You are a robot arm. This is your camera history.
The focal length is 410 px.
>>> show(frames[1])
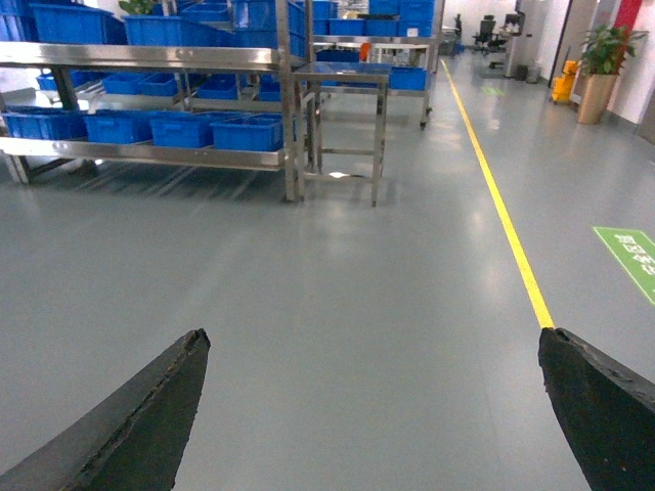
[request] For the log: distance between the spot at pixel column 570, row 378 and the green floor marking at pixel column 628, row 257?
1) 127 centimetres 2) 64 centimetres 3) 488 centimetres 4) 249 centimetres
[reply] 4) 249 centimetres
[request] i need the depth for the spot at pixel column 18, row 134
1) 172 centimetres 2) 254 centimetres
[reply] 2) 254 centimetres
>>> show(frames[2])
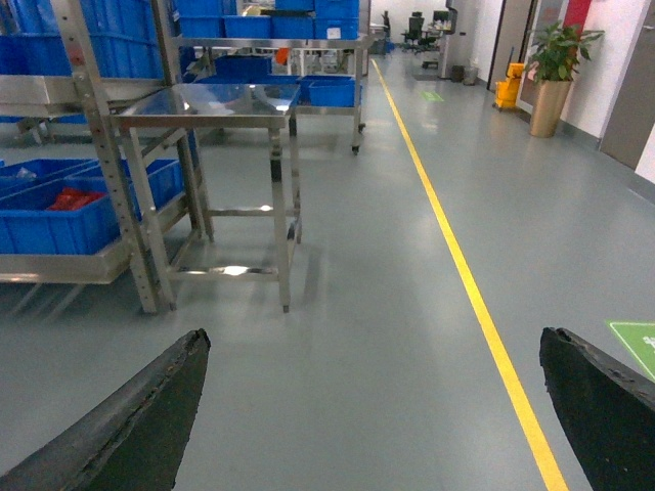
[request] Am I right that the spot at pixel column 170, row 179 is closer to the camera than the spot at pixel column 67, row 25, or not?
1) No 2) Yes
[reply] 1) No
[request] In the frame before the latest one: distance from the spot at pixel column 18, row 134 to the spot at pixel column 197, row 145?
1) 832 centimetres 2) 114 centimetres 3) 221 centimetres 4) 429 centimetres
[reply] 2) 114 centimetres
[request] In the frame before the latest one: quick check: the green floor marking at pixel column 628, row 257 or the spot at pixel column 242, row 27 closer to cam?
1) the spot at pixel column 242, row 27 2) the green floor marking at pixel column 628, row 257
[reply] 2) the green floor marking at pixel column 628, row 257
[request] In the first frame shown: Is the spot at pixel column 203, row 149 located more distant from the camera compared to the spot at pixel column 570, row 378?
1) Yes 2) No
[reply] 1) Yes
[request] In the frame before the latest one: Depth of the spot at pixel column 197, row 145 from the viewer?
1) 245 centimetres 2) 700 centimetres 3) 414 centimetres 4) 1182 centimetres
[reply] 1) 245 centimetres
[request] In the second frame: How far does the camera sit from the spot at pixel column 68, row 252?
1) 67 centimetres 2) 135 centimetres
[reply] 2) 135 centimetres
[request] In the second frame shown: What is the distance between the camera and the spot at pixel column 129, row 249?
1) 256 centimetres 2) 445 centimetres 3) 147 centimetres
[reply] 3) 147 centimetres
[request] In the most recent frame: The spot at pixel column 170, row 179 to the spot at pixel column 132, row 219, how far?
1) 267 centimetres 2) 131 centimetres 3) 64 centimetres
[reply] 3) 64 centimetres
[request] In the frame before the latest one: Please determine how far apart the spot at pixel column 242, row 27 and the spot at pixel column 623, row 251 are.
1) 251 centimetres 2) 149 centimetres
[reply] 1) 251 centimetres
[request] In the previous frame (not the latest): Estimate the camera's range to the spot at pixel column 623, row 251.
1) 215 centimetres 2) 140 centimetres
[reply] 1) 215 centimetres
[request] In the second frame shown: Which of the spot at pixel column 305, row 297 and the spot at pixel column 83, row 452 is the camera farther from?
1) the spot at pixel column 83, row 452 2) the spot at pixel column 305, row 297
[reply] 2) the spot at pixel column 305, row 297
